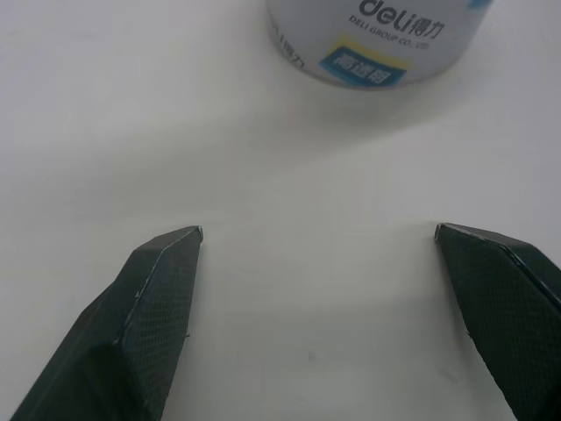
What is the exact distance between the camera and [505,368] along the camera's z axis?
2.78 inches

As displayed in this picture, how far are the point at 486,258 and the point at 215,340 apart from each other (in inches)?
2.72

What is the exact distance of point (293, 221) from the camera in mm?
104

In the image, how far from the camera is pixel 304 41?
0.109 metres

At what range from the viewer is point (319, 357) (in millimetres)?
89

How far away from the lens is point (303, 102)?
11.9 cm

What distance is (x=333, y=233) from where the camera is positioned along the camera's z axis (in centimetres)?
10.2

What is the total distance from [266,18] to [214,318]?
0.113 metres

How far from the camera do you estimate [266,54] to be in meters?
0.127

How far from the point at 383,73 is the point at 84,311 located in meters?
0.103

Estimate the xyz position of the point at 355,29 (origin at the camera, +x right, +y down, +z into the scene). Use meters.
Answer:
(0.020, -0.049, 0.092)

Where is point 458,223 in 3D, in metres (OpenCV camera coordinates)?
(0.053, 0.003, 0.103)

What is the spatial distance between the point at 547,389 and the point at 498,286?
20 millimetres

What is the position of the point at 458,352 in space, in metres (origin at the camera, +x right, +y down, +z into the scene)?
(0.046, 0.036, 0.089)

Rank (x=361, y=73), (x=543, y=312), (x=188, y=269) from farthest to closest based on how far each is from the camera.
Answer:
(x=361, y=73)
(x=188, y=269)
(x=543, y=312)

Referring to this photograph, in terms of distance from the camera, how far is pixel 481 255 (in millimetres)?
78

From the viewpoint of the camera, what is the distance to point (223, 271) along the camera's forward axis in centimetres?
9.9

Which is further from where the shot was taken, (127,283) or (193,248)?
(193,248)

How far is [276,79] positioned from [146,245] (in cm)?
7.6

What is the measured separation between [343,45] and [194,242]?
70 mm

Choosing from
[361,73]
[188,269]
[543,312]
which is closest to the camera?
[543,312]

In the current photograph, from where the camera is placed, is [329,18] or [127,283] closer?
[127,283]
